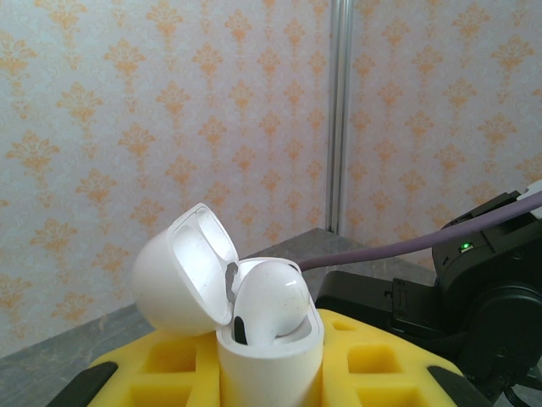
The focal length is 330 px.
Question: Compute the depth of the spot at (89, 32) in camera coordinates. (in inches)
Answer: 18 in

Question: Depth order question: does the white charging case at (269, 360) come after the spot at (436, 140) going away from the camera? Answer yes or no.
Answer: no

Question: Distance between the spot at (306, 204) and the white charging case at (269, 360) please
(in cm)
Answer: 80 cm

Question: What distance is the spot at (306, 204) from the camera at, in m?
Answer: 0.85 m

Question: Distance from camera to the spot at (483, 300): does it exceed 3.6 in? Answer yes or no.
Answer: yes

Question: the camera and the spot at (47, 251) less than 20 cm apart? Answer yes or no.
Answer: no

